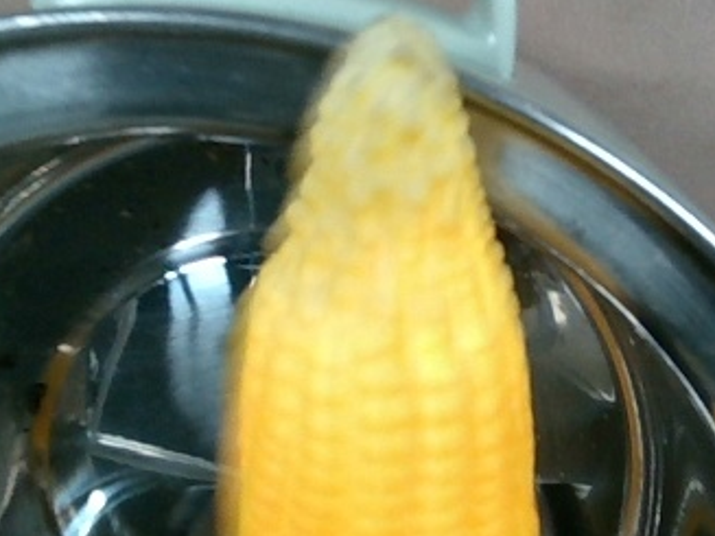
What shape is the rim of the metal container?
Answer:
Round and curved
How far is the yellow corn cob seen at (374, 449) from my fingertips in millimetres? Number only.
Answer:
50
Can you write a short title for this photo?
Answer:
Corn over a shiny metal container
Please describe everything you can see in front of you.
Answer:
A yellow ear of corn, slightly blurred, points upward through the middle of the view with its paler, tapered end near the top. Behind it is a shiny, round metal container with reflections inside. Beyond the rim there is a pale green piece and a plain brownish-grey surface.
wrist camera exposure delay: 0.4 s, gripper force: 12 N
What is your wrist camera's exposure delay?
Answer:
0.4 s
